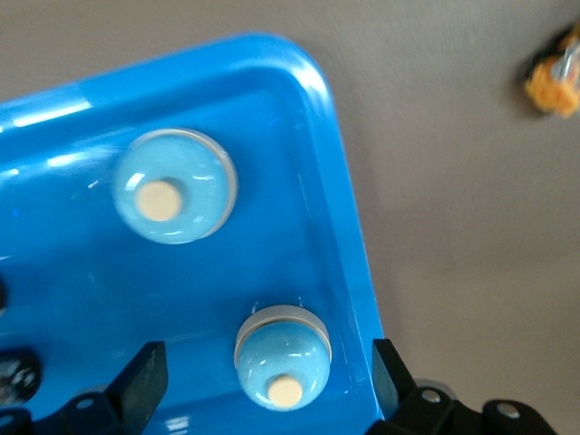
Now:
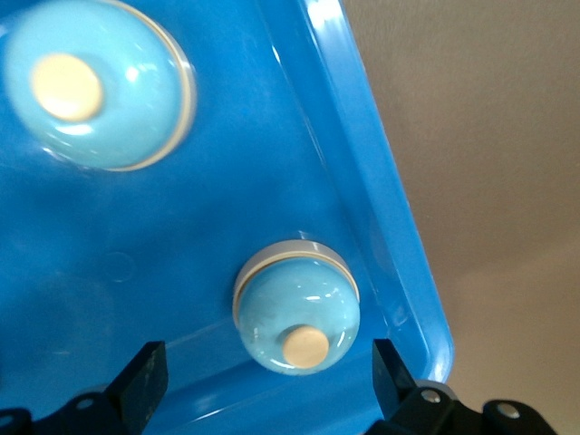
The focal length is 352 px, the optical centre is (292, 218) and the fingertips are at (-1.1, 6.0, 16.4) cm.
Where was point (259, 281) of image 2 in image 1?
[258, 335]
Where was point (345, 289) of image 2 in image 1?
[321, 350]
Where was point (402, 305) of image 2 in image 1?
[363, 367]
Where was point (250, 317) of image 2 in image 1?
[247, 361]
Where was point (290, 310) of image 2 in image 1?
[278, 362]
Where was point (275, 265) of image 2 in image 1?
[272, 324]
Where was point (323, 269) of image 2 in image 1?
[307, 333]
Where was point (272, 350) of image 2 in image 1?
[260, 389]
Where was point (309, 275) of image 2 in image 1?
[296, 336]
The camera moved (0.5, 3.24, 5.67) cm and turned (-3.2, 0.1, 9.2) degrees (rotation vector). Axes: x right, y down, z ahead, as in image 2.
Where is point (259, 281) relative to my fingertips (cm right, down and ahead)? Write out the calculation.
In image 1: (258, 335)
Lens distortion: small
Without the rotation = (258, 335) rotated by (3.2, -0.1, -9.2) degrees = (275, 318)
Shift in y = 318 − 281 = 37 px
Pixels from centre = 318 − 218 = 100 px
Depth = (focal length × move down − pixels from centre × move ahead) ÷ shift = (352 × 3.24 − 100 × 5.67) ÷ 37 = (1140.48 − 567) ÷ 37 = 573.48 ÷ 37 = 15.5 cm
Right of the camera = (x − centre x) × depth ÷ focal length = (259 − 292) × 15.5 ÷ 352 = -1.5 cm
Down from the camera = (y − centre y) × depth ÷ focal length = (281 − 218) × 15.5 ÷ 352 = 2.8 cm
Offset = (right, down, depth) − fingertips = (-1.5, 2.8, 15.5) − (-1.1, 6.0, 16.4) = (-0.4, -3.2, -0.9) cm
Between the fingers? no
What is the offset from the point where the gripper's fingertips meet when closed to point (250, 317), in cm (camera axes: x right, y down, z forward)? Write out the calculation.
In image 1: (247, 361)
Lens distortion: small
Without the rotation = (247, 361) rotated by (3.2, -0.1, -9.2) degrees = (269, 344)
Shift in y = 344 − 317 = 27 px
Pixels from centre = 344 − 218 = 126 px
Depth = (focal length × move down − pixels from centre × move ahead) ÷ shift = (352 × 3.24 − 126 × 5.67) ÷ 27 = (1140.48 − 714.42) ÷ 27 = 426.06 ÷ 27 = 15.8 cm
Right of the camera = (x − centre x) × depth ÷ focal length = (250 − 292) × 15.8 ÷ 352 = -1.9 cm
Down from the camera = (y − centre y) × depth ÷ focal length = (317 − 218) × 15.8 ÷ 352 = 4.4 cm
Offset = (right, down, depth) − fingertips = (-1.9, 4.4, 15.8) − (-1.1, 6.0, 16.4) = (-0.8, -1.6, -0.6) cm
Between the fingers? maybe
